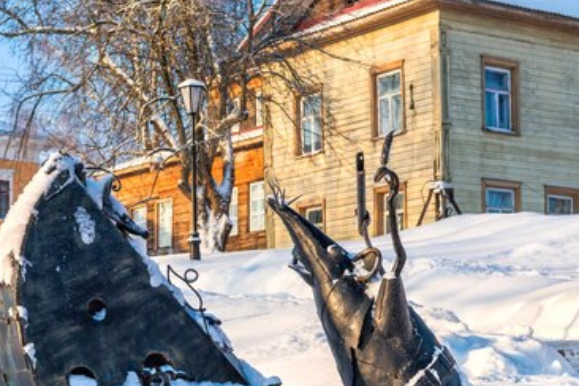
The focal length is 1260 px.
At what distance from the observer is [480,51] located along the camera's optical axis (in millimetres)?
27268

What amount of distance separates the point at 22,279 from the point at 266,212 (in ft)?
84.8

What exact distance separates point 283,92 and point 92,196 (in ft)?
71.1

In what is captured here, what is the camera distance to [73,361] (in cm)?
514

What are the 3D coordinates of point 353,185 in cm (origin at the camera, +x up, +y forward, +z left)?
(16, 2854, -146)

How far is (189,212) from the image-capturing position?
1360 inches

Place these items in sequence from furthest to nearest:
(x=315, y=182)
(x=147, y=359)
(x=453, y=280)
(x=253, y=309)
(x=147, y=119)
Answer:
1. (x=315, y=182)
2. (x=147, y=119)
3. (x=453, y=280)
4. (x=253, y=309)
5. (x=147, y=359)

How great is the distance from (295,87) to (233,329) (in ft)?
47.8

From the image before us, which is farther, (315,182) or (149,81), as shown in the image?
(315,182)

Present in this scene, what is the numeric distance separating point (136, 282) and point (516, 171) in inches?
902

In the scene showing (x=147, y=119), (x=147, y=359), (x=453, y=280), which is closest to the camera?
(x=147, y=359)

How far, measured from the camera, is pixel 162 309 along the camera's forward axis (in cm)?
536

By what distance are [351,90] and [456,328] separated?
709 inches

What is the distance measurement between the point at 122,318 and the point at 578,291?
9015mm

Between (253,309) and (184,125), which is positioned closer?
(253,309)

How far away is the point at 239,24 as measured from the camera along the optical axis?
23909 millimetres

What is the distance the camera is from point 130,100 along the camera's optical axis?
80.0 ft

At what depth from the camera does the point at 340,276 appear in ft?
19.2

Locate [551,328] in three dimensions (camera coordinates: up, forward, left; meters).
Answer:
(-1.37, 12.67, -2.64)

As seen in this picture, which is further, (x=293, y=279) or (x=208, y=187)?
(x=208, y=187)

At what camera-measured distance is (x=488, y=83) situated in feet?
90.6

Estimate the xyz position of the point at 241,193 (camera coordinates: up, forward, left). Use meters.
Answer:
(-0.02, 34.38, 1.32)

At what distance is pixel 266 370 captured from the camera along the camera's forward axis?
941cm
